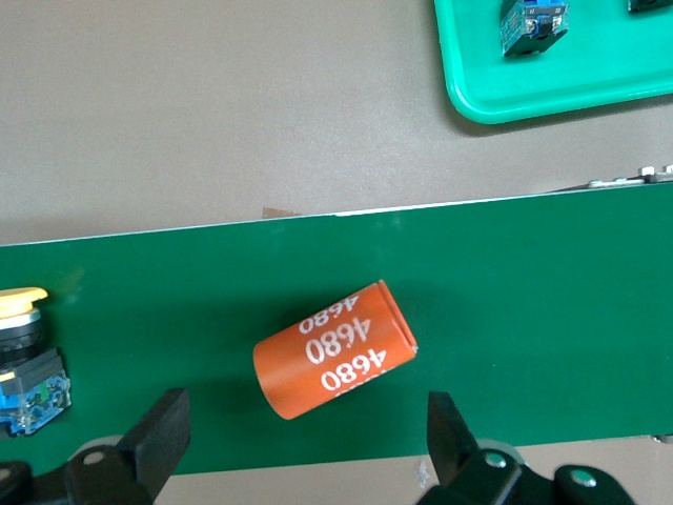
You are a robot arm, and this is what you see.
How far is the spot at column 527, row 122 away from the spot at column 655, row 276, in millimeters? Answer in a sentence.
The spot at column 655, row 276 lies at a distance from the spot at column 527, row 122 of about 135 mm.
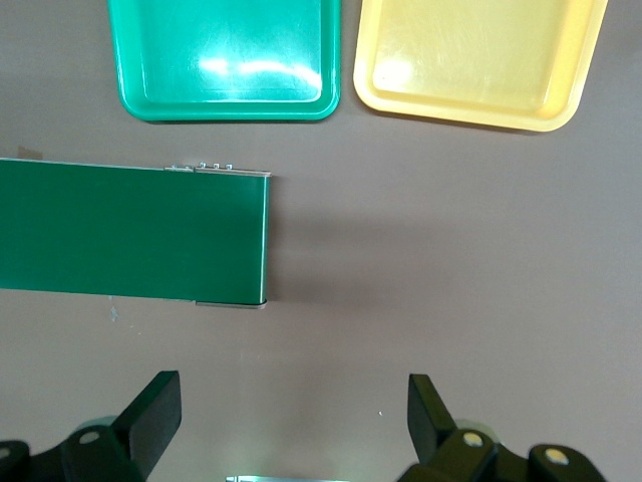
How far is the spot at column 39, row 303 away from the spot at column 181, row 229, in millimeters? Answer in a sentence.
The spot at column 181, row 229 lies at a distance from the spot at column 39, row 303 of about 268 mm.
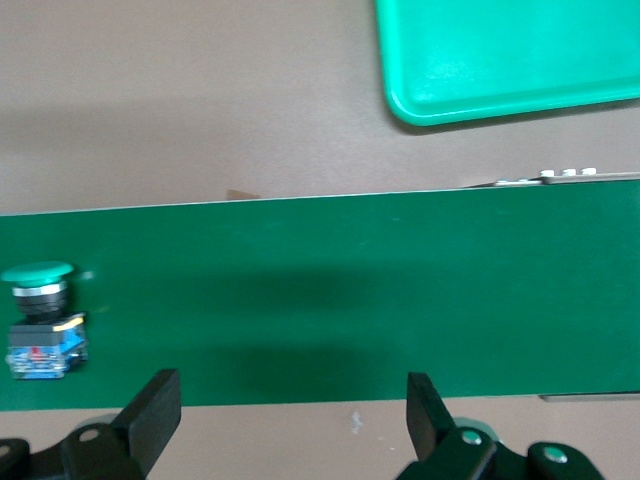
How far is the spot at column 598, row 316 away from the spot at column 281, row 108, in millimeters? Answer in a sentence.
The spot at column 281, row 108 lies at a distance from the spot at column 598, row 316 of about 289 mm.
